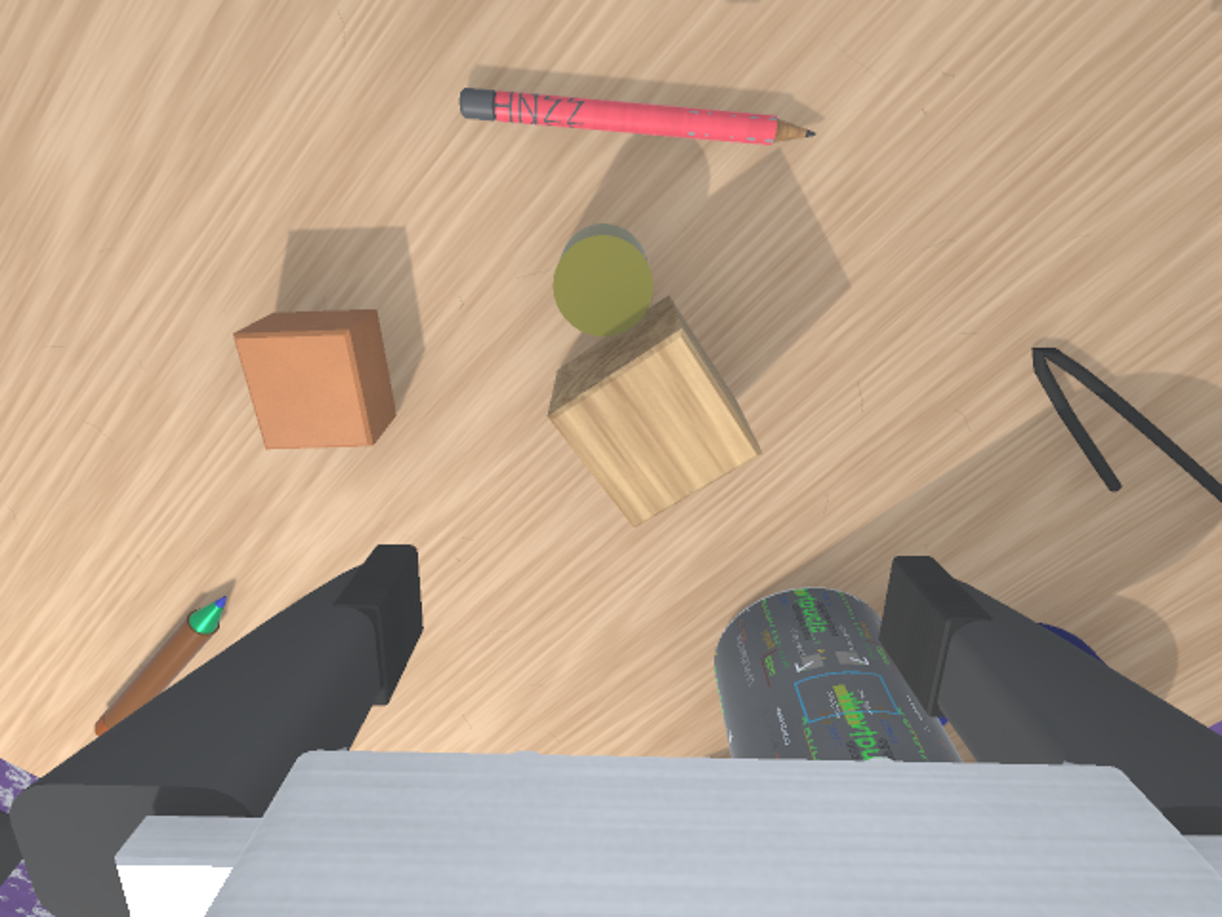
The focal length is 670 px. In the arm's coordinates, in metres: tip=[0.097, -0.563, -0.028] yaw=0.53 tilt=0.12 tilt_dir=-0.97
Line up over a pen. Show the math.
Pen: at (627, 117)
Where the gripper would land: (638, 448)
Offset right in the image ≈ -0.006 m
Offset up in the image ≈ 0.087 m
Image right, in the arm's axes = (cos(yaw), sin(yaw)) = (cos(0.53), sin(0.53)) = (0.863, 0.506)
Image up, in the arm's axes = (-sin(yaw), cos(yaw)) = (-0.506, 0.863)
Move = offset right × image right + offset up × image up = -0.006 × (0.863, 0.506) + 0.087 × (-0.506, 0.863) = (-0.049, 0.072) m
New position = tip + move = (0.097, -0.563) + (-0.049, 0.072) = (0.048, -0.491) m
Distance to move = √((-0.049)² + 0.072²) = 0.087 m
Lined up before the move (within 0.02 m)? 0.087 ≥ 0.02, so no
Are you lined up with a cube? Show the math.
Cube: at (652, 415)
Where the gripper would land: (638, 448)
Offset right in the image ≈ 0.003 m
Offset up in the image ≈ 0.011 m
Image right, in the arm's axes = (cos(yaw), sin(yaw)) = (cos(0.53), sin(0.53)) = (0.863, 0.506)
Image up, in the arm's axes = (-sin(yaw), cos(yaw)) = (-0.506, 0.863)
Move = offset right × image right + offset up × image up = 0.003 × (0.863, 0.506) + 0.011 × (-0.506, 0.863) = (-0.003, 0.011) m
New position = tip + move = (0.097, -0.563) + (-0.003, 0.011) = (0.094, -0.552) m
Distance to move = √((-0.003)² + 0.011²) = 0.011 m
Lined up (within 0.02 m)? 0.011 < 0.02, so yes
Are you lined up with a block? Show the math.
Block: at (317, 379)
Where the gripper would land: (638, 448)
Offset right in the image ≈ -0.098 m
Offset up in the image ≈ 0.013 m
Image right, in the arm's axes = (cos(yaw), sin(yaw)) = (cos(0.53), sin(0.53)) = (0.863, 0.506)
Image up, in the arm's axes = (-sin(yaw), cos(yaw)) = (-0.506, 0.863)
Move = offset right × image right + offset up × image up = -0.098 × (0.863, 0.506) + 0.013 × (-0.506, 0.863) = (-0.091, -0.038) m
New position = tip + move = (0.097, -0.563) + (-0.091, -0.038) = (0.006, -0.601) m
Distance to move = √((-0.091)² + (-0.038)²) = 0.099 m
Lined up (within 0.02 m)? 0.099 ≥ 0.02, so no
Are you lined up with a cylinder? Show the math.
Cylinder: at (602, 281)
Where the gripper would land: (638, 448)
Offset right in the image ≈ -0.012 m
Offset up in the image ≈ 0.044 m
Image right, in the arm's axes = (cos(yaw), sin(yaw)) = (cos(0.53), sin(0.53)) = (0.863, 0.506)
Image up, in the arm's axes = (-sin(yaw), cos(yaw)) = (-0.506, 0.863)
Move = offset right × image right + offset up × image up = -0.012 × (0.863, 0.506) + 0.044 × (-0.506, 0.863) = (-0.033, 0.032) m
New position = tip + move = (0.097, -0.563) + (-0.033, 0.032) = (0.064, -0.531) m
Distance to move = √((-0.033)² + 0.032²) = 0.046 m
Lined up (within 0.02 m)? 0.046 ≥ 0.02, so no
